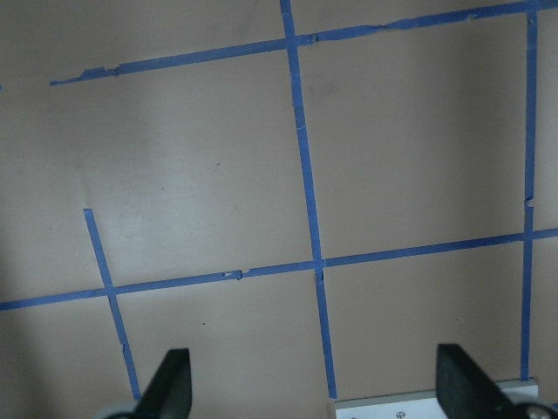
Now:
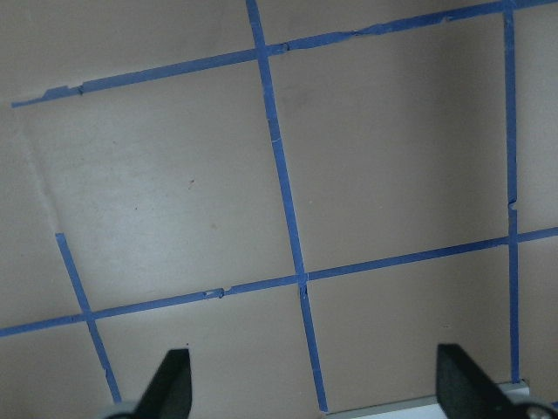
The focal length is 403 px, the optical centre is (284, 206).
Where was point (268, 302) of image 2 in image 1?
[284, 286]
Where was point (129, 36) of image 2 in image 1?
[166, 21]
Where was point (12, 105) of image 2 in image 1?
[50, 83]
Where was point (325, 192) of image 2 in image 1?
[345, 181]
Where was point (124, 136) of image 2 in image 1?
[155, 118]
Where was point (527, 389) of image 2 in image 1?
[535, 387]
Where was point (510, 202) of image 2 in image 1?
[527, 198]
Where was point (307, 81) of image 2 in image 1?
[333, 72]
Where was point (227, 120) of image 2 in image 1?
[255, 106]
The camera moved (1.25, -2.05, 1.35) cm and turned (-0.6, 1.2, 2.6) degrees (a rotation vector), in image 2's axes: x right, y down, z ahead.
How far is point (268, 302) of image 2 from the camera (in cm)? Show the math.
In image 1: (284, 286)
Lens distortion: small
Without the rotation = (284, 286) rotated by (0.6, -1.2, -2.6) degrees = (279, 282)
Shift in y = 282 - 302 = -20 px
Pixels from centre = 282 - 206 = 76 px
Depth = (focal length × move down - pixels from centre × move ahead) / shift = (403 × (-2.05) - 76 × 1.35) / (-20) = (-826.15 - 102.6) / (-20) = -928.75 / (-20) = 46.4 cm
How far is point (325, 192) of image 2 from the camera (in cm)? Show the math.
In image 1: (345, 181)
Lens distortion: small
Without the rotation = (345, 181) rotated by (0.6, -1.2, -2.6) degrees = (335, 174)
Shift in y = 174 - 192 = -18 px
Pixels from centre = 174 - 206 = -32 px
Depth = (focal length × move down - pixels from centre × move ahead) / shift = (403 × (-2.05) - (-32) × 1.35) / (-18) = (-826.15 - (-43.2)) / (-18) = -782.95 / (-18) = 43.5 cm
